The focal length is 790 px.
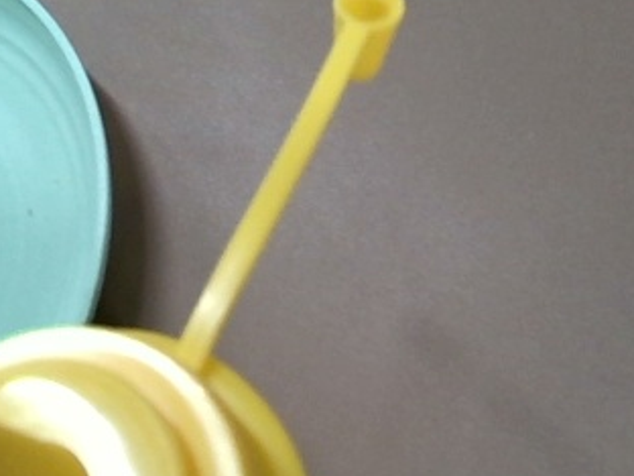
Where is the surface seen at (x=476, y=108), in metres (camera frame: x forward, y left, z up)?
(0.231, -0.045, 0.036)

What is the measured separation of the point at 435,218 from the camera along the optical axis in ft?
0.736

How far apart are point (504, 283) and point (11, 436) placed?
158 mm

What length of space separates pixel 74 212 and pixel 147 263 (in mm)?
27

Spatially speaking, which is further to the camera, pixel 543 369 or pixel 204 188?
pixel 204 188

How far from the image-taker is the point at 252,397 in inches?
5.20

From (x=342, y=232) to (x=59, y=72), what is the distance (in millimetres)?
98

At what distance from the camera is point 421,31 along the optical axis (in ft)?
0.789

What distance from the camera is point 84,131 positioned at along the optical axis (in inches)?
8.96

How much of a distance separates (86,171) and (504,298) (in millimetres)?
124

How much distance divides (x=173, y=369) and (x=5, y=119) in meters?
0.169

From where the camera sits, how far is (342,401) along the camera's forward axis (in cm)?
21.4

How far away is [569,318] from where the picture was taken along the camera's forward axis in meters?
0.211

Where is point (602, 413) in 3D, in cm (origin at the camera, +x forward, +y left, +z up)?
(20.4, -7.2, -4.5)

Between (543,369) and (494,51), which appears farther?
(494,51)

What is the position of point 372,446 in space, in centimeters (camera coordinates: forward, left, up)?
(21.0, -1.5, -5.6)

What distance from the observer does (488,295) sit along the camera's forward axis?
21.6 cm

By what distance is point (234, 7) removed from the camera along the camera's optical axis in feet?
0.831

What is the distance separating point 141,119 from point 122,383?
0.517 feet

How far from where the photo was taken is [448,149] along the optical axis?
0.229 meters

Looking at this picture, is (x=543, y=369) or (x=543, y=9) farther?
(x=543, y=9)
